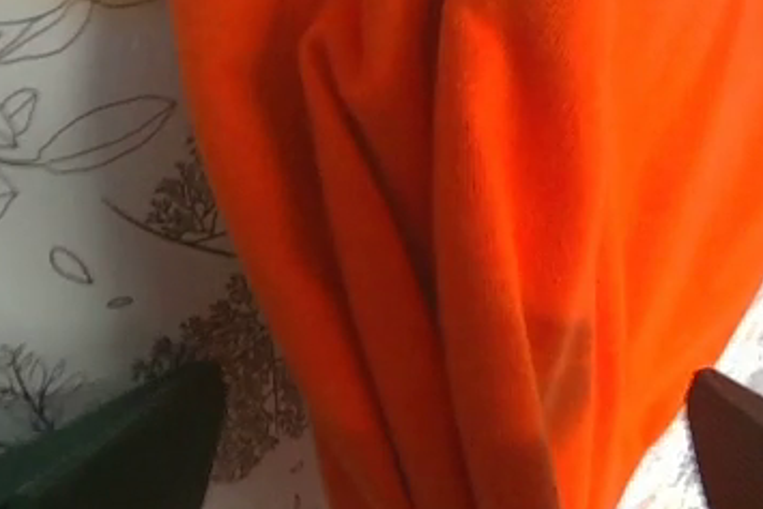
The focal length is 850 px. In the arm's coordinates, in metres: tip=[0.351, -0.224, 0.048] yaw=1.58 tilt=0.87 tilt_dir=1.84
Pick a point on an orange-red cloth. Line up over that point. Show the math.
Orange-red cloth: pixel (525, 61)
Spot straight below the gripper: (319, 303)
Gap right in the image ≈ 0.002 m
Gap up in the image ≈ 0.064 m
Image right, in the arm's axes = (cos(yaw), sin(yaw)) = (cos(1.58), sin(1.58)) = (-0.009, 1.000)
Image up, in the arm's axes = (-sin(yaw), cos(yaw)) = (-1.000, -0.009)
Move = gap right × image right + gap up × image up = 0.002 × (-0.009, 1.000) + 0.064 × (-1.000, -0.009) = (-0.064, 0.001) m
Goal = tip + move = (0.351, -0.224) + (-0.064, 0.001) = (0.287, -0.223) m
Length of the move = √((-0.064)² + 0.001²) = 0.064 m
Lined up already (within 0.02 m)? 0.064 ≥ 0.02, so no
